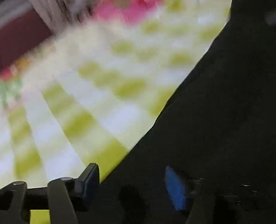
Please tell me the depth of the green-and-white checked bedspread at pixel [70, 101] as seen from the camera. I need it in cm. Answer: 43.5
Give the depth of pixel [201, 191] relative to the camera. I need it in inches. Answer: 3.5
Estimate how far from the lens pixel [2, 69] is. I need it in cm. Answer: 172.2
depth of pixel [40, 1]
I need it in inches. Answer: 67.4
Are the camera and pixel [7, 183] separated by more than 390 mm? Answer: no
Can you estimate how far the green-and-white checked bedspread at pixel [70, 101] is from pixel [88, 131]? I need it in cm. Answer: 13.3
